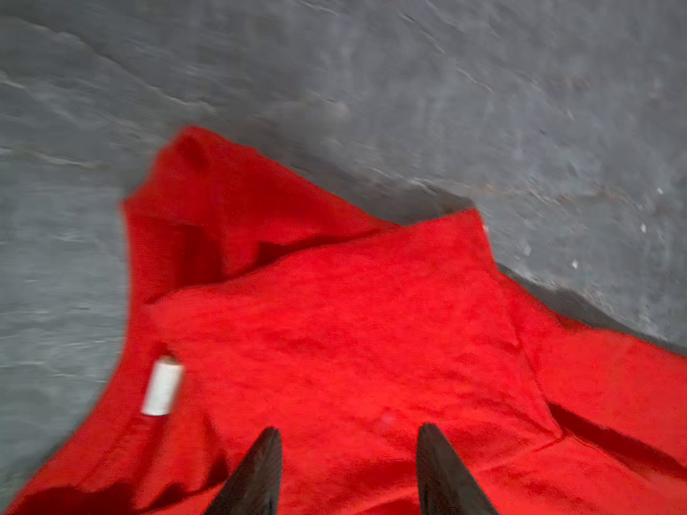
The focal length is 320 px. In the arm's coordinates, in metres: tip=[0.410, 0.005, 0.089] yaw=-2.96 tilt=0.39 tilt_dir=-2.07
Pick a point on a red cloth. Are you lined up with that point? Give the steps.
Red cloth: pixel (346, 327)
Where the gripper would land: (313, 355)
Gap right in the image ~ 0.017 m
Gap up in the image ~ 0.013 m
Image right, in the arm's axes = (cos(yaw), sin(yaw)) = (cos(-2.96), sin(-2.96)) = (-0.984, -0.181)
Image up, in the arm's axes = (-sin(yaw), cos(yaw)) = (0.181, -0.984)
Move = gap right * image right + gap up * image up = 0.017 * (-0.984, -0.181) + 0.013 * (0.181, -0.984) = (-0.014, -0.016) m
Goal = tip + move = (0.410, 0.005) + (-0.014, -0.016) = (0.396, -0.011) m
Length of the move = sqrt((-0.014)**2 + (-0.016)**2) = 0.021 m
Lined up (within 0.02 m)? 0.021 >= 0.02, so no
